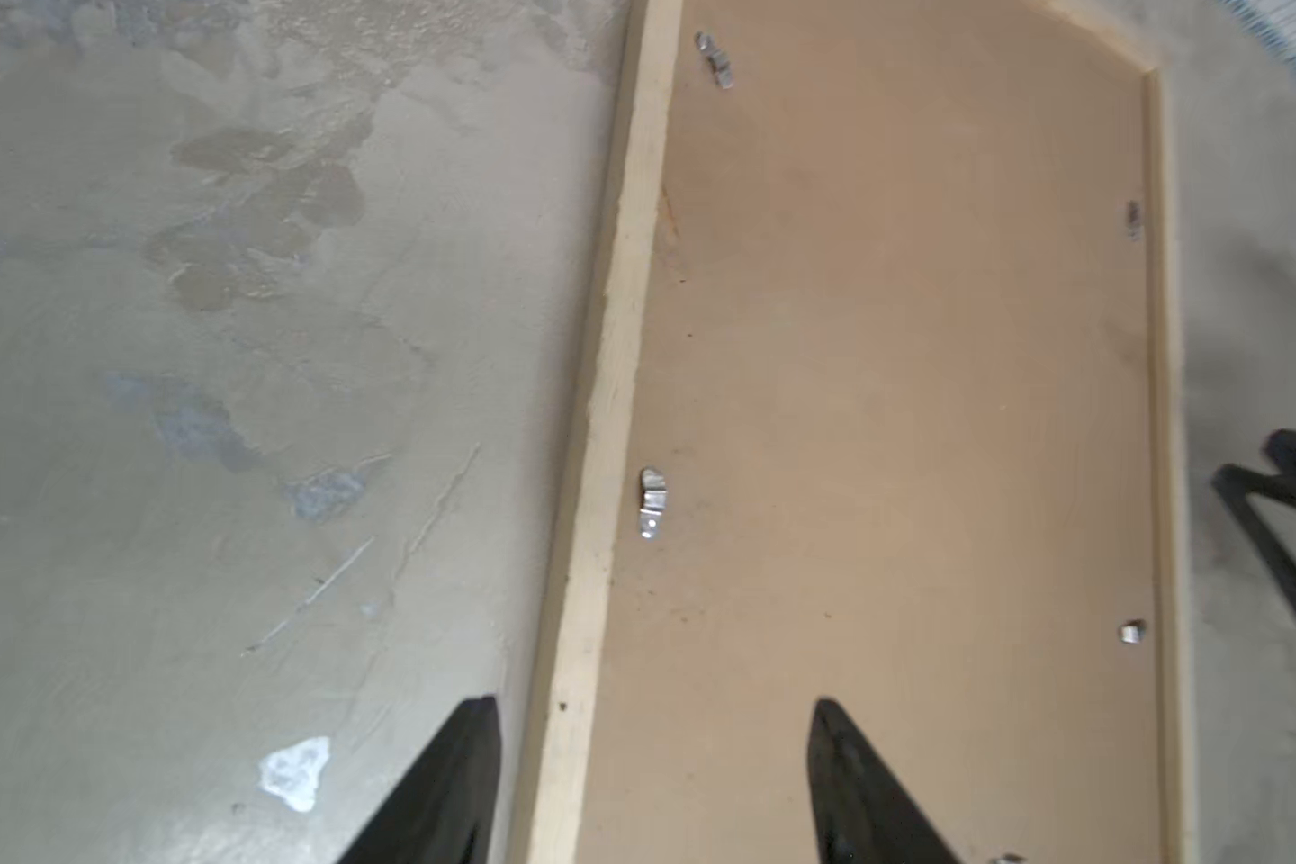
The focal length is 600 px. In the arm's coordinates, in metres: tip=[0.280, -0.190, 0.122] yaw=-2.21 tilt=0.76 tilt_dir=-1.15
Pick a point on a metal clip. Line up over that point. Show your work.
Metal clip: at (650, 475)
Spot straight below the gripper: (499, 620)
Offset right in the picture ≈ 0.051 m
Offset up in the picture ≈ 0.043 m
Picture right, in the arm's axes = (cos(yaw), sin(yaw)) = (cos(-2.21), sin(-2.21)) = (-0.597, -0.803)
Picture up, in the arm's axes = (-sin(yaw), cos(yaw)) = (0.803, -0.597)
Move = offset right · picture right + offset up · picture up = 0.051 · (-0.597, -0.803) + 0.043 · (0.803, -0.597) = (0.004, -0.067) m
Target = tip + move = (0.280, -0.190) + (0.004, -0.067) = (0.284, -0.257) m
Length of the move = √(0.004² + (-0.067)²) = 0.067 m
Lined up already (within 0.02 m)? 0.067 ≥ 0.02, so no
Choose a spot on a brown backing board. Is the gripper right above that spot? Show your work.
Brown backing board: at (895, 381)
Spot straight below the gripper: (499, 620)
Offset right in the picture ≈ 0.173 m
Offset up in the picture ≈ 0.085 m
Picture right, in the arm's axes = (cos(yaw), sin(yaw)) = (cos(-2.21), sin(-2.21)) = (-0.597, -0.803)
Picture up, in the arm's axes = (-sin(yaw), cos(yaw)) = (0.803, -0.597)
Move = offset right · picture right + offset up · picture up = 0.173 · (-0.597, -0.803) + 0.085 · (0.803, -0.597) = (-0.035, -0.190) m
Target = tip + move = (0.280, -0.190) + (-0.035, -0.190) = (0.245, -0.380) m
Length of the move = √((-0.035)² + (-0.190)²) = 0.193 m
Lined up (within 0.02 m)? 0.193 ≥ 0.02, so no
